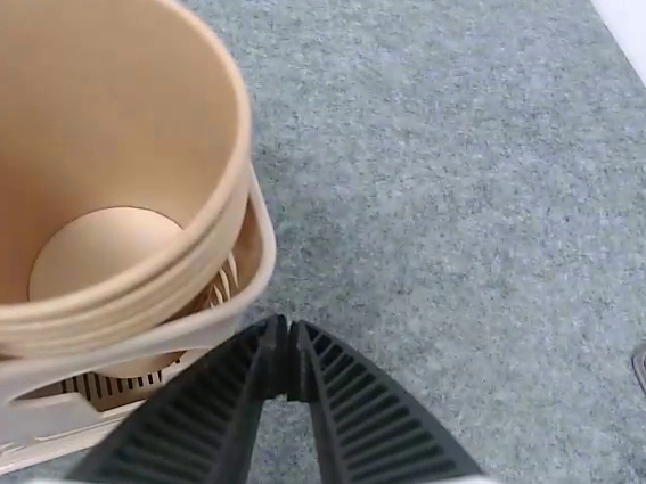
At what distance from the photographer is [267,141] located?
0.326 meters

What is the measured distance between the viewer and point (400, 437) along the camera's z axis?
0.091m

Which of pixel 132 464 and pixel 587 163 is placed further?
pixel 587 163

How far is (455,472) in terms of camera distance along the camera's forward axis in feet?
0.274

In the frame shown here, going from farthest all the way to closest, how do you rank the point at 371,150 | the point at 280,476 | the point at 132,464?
the point at 371,150
the point at 280,476
the point at 132,464

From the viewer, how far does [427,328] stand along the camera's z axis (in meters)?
0.298

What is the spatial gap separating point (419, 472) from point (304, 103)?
0.295m

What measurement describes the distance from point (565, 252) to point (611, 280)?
0.034 metres

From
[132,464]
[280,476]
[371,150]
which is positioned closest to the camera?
[132,464]

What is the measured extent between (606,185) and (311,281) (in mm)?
237

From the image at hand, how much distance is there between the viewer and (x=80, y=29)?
0.124 metres

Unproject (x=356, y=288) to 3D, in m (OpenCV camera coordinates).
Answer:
(0.019, 0.027, 0.298)

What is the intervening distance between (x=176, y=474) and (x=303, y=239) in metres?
0.226

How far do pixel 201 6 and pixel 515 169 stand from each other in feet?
0.807

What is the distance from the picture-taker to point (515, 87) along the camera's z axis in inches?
15.81

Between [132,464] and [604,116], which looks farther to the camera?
[604,116]

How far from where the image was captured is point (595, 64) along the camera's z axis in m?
0.436

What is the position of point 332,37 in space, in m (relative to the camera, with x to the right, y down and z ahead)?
(0.007, -0.149, 0.377)

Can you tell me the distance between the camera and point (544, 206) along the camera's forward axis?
1.172 ft

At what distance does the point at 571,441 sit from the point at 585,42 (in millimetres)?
331

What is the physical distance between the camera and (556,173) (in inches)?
14.69

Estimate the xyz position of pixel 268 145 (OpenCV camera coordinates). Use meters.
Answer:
(-0.034, -0.061, 0.325)
